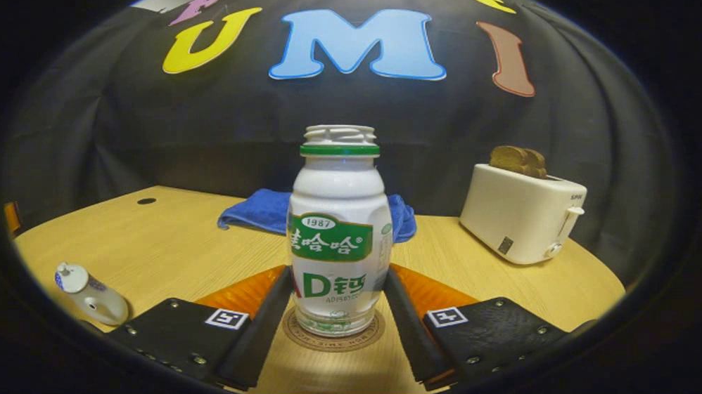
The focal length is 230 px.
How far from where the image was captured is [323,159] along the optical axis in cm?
10.4

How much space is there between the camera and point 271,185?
1.630 feet

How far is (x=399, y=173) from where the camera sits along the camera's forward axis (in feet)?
1.487

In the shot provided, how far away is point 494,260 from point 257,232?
334mm

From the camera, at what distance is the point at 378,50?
1.219ft

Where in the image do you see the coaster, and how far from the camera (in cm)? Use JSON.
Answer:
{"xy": [332, 343], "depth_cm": 13.1}

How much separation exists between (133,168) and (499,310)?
1.008 metres

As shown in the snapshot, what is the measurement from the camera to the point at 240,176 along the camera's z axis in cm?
50.4

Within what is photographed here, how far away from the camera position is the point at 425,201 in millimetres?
463

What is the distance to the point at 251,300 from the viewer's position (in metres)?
0.090

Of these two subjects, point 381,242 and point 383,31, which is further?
point 383,31

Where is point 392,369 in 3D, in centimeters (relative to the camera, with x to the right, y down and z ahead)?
(3.3, 13.3, 11.3)

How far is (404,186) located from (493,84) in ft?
1.064

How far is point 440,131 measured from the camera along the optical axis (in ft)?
1.358

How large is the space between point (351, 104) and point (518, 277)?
424 millimetres

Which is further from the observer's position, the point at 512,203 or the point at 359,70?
the point at 359,70

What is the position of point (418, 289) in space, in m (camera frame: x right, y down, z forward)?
(0.036, 0.053, 0.107)

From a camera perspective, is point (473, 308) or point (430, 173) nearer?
point (473, 308)
